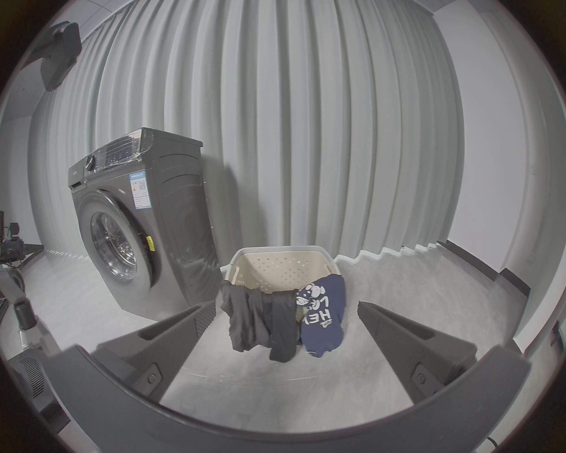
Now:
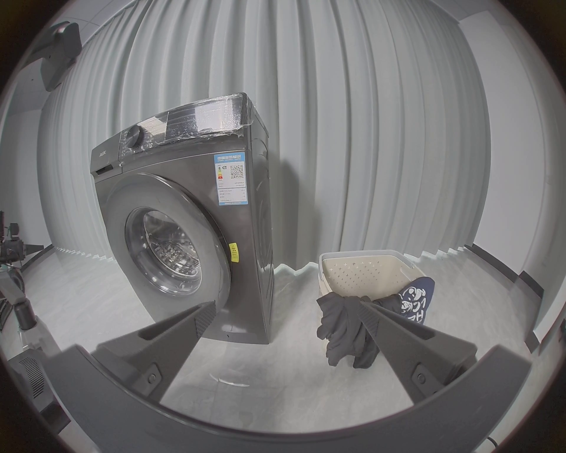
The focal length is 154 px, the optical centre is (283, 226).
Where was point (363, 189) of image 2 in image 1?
[303, 187]
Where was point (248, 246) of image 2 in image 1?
[157, 241]
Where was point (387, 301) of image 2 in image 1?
[281, 295]
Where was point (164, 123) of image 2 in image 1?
[105, 153]
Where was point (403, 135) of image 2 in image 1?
[347, 130]
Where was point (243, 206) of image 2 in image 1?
[149, 209]
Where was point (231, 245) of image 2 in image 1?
[147, 238]
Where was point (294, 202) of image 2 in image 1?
[235, 203]
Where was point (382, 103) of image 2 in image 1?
[324, 101]
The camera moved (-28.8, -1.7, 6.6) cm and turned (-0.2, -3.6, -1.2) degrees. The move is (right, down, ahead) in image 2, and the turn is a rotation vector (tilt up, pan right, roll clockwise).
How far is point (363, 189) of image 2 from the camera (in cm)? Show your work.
In image 1: (303, 187)
Lens distortion: too large to triangulate
Depth by eye ≈ 83.4 cm
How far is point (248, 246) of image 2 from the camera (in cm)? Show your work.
In image 1: (157, 241)
Lens distortion: too large to triangulate
Depth by eye ≈ 36.1 cm
